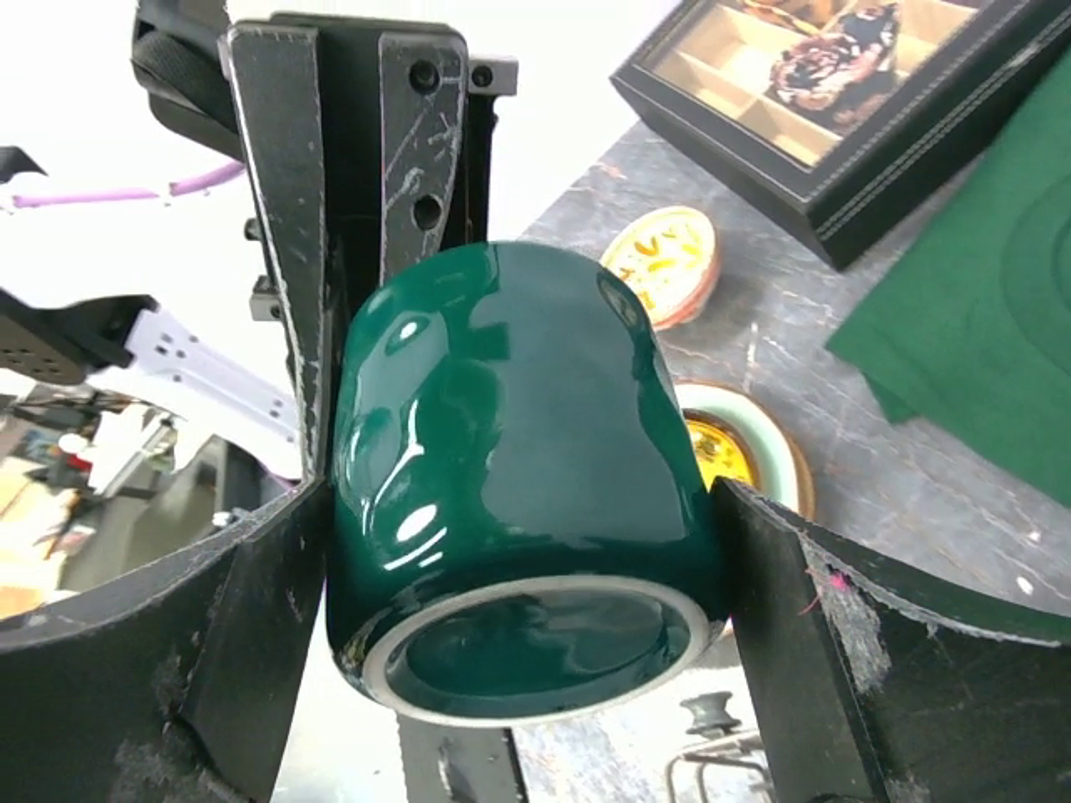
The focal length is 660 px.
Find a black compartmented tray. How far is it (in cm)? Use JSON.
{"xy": [834, 109], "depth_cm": 46.9}
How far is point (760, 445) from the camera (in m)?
0.436
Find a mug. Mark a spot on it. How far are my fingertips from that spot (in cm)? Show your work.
Where the fingertips would meet: at (524, 494), depth ~ 14.9 cm
Mug: at (526, 567), depth ~ 10.6 cm
Forward = object depth - fingertip depth = 10.6 - 14.9 = -4.3 cm
Right of the fingertips ~ 0.1 cm
Down from the fingertips ~ 0.6 cm
Total distance = sqrt(forward**2 + right**2 + down**2) = sqrt((-4.3)**2 + 0.1**2 + 0.6**2) = 4.3 cm
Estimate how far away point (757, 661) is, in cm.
12.0
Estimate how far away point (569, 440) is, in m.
0.117
